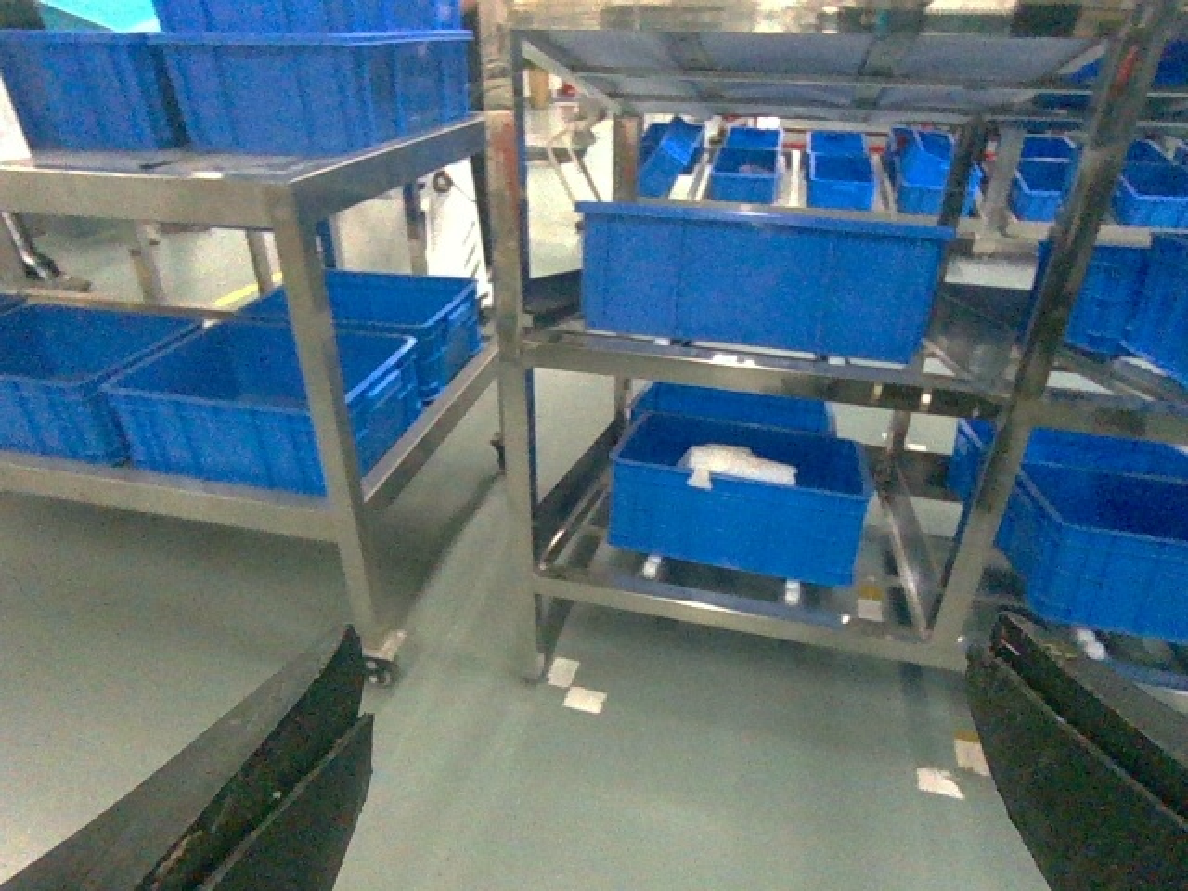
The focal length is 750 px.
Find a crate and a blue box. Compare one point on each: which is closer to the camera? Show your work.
Crate: at (799, 529), depth: about 120.3 cm
Blue box: at (776, 279), depth: about 96.8 cm
Compare the depths: 96.8 < 120.3
Closer: blue box
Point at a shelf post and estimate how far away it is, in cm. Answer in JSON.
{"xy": [1120, 93], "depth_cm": 74.3}
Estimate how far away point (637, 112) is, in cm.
147.6
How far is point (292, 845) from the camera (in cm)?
8.0
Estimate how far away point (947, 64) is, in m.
0.866
